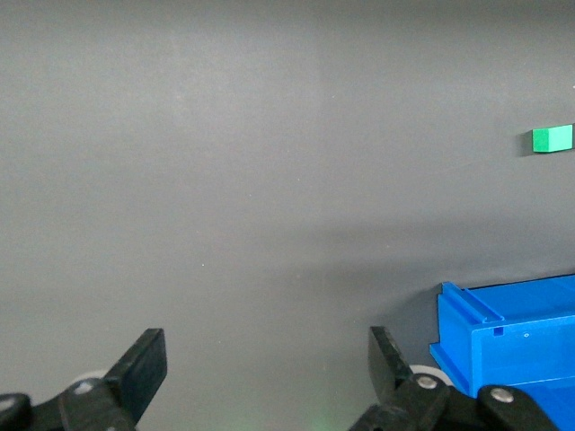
- Note to self: check how much farther the spot at pixel (286, 382) is from the camera than the spot at pixel (345, 64).
- Approximately 11.4 centimeters.
- Looking at this photo, what's the depth of the spot at pixel (393, 276)?
- About 59.1 centimeters.
- how far between the spot at pixel (41, 168) and the spot at pixel (193, 157)
- Approximately 23.8 centimeters.
